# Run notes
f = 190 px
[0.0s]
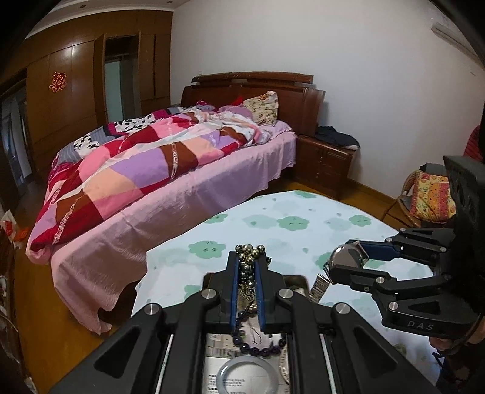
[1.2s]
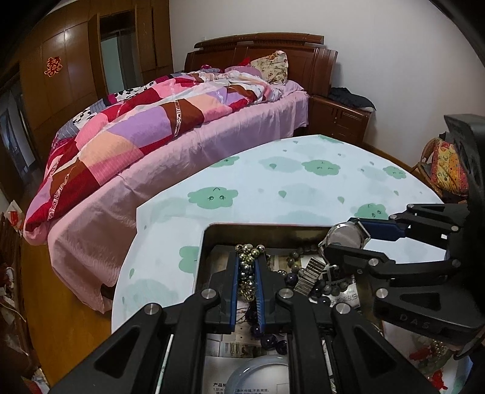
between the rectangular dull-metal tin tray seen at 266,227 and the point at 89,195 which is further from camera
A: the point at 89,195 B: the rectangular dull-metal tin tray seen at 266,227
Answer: A
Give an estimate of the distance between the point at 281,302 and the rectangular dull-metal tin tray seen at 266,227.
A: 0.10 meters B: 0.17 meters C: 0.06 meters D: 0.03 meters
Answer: A
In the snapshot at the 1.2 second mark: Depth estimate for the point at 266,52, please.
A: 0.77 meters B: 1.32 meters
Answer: B
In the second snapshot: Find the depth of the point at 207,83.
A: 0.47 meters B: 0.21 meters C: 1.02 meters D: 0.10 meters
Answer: C
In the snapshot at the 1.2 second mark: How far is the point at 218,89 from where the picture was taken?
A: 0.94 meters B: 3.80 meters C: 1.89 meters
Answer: A
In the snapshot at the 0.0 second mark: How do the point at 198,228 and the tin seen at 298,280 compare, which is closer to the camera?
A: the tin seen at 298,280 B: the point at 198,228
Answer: A
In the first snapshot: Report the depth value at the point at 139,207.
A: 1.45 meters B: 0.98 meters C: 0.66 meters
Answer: C
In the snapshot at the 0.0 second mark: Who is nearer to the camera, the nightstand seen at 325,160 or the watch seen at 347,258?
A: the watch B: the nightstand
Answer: A
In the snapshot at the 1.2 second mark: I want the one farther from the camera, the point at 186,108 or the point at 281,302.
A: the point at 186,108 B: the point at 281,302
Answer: A
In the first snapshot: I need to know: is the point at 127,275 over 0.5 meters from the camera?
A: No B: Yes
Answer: B
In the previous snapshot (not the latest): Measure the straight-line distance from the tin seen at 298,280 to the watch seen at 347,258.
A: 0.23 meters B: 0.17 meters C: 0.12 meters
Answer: C
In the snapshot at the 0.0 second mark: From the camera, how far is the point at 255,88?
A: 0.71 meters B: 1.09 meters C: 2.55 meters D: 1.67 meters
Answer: D
